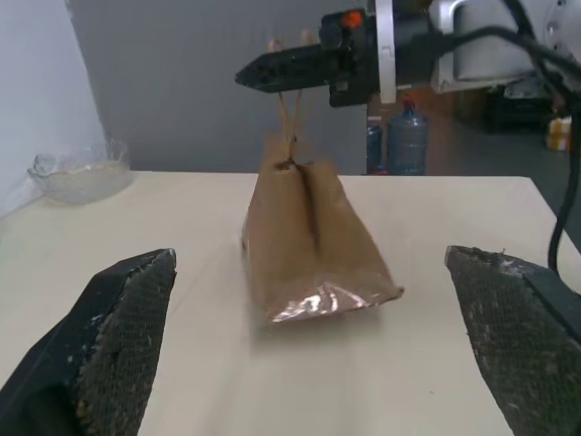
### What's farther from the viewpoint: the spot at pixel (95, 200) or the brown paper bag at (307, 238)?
spot at pixel (95, 200)

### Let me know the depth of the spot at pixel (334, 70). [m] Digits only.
0.265

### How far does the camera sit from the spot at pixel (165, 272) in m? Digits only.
0.095

